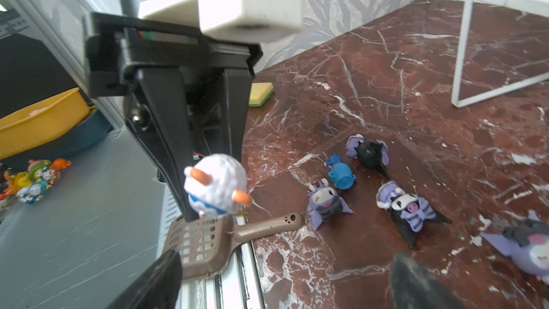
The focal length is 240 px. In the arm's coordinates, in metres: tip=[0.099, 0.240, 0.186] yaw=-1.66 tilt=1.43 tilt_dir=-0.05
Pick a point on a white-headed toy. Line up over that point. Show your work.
White-headed toy: pixel (215, 189)
Spot straight below the gripper: below the picture
Offset right in the picture ≈ -0.025 m
Offset up in the picture ≈ 0.027 m
Picture right, in the arm's axes = (cos(yaw), sin(yaw)) = (cos(-1.66), sin(-1.66)) = (-0.089, -0.996)
Picture up, in the arm's axes = (-sin(yaw), cos(yaw)) = (0.996, -0.089)
Move = offset right · picture right + offset up · picture up = -0.025 · (-0.089, -0.996) + 0.027 · (0.996, -0.089) = (0.029, 0.022) m
Goal = tip + move = (0.099, 0.240) + (0.029, 0.022) = (0.128, 0.262) m
Length of the move = √(0.029² + 0.022²) = 0.036 m
Lined up before the move (within 0.02 m)? 0.036 ≥ 0.02, so no
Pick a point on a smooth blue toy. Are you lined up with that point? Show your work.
Smooth blue toy: pixel (340, 175)
Spot straight below the gripper: below the picture
Offset right in the picture ≈ 0.036 m
Offset up in the picture ≈ 0.173 m
Picture right, in the arm's axes = (cos(yaw), sin(yaw)) = (cos(-1.66), sin(-1.66)) = (-0.089, -0.996)
Picture up, in the arm's axes = (-sin(yaw), cos(yaw)) = (0.996, -0.089)
Move = offset right · picture right + offset up · picture up = 0.036 · (-0.089, -0.996) + 0.173 · (0.996, -0.089) = (0.169, -0.051) m
Goal = tip + move = (0.099, 0.240) + (0.169, -0.051) = (0.268, 0.189) m
Length of the move = √(0.169² + (-0.051)²) = 0.177 m
Lined up (within 0.02 m)? 0.177 ≥ 0.02, so no
